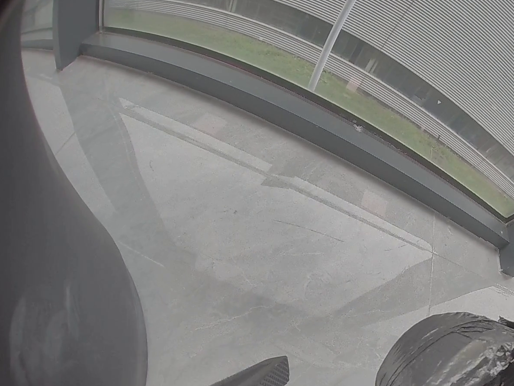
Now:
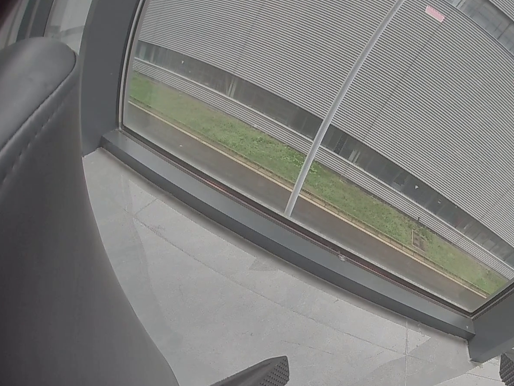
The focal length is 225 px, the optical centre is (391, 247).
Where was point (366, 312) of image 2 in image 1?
[386, 197]
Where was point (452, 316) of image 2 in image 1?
[486, 217]
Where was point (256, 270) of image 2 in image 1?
[247, 140]
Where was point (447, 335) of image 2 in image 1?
[478, 239]
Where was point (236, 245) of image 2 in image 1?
[224, 114]
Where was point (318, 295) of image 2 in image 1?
[326, 171]
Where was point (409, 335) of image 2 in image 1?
[437, 231]
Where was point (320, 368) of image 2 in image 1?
[325, 257]
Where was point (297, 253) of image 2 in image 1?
[301, 118]
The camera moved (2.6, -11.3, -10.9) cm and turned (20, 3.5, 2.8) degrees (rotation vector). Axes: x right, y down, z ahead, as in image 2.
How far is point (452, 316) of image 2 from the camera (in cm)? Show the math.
In image 1: (486, 217)
Lens distortion: too large to triangulate
Depth: about 72.0 cm
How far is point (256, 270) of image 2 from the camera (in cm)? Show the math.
In image 1: (247, 140)
Lens distortion: too large to triangulate
Depth: about 49.1 cm
